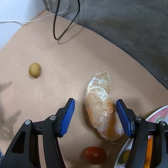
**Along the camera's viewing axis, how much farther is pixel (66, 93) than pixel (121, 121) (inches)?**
~2.2 inches.

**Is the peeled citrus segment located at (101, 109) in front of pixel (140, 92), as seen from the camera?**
Yes.

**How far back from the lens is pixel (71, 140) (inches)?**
~4.7 inches.

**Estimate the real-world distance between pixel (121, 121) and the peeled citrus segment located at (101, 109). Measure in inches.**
~1.2 inches.

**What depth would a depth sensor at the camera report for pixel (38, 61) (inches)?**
~6.7 inches.

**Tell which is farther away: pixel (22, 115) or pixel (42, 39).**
Pixel (42, 39).

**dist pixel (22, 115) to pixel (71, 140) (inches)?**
~4.1 inches.

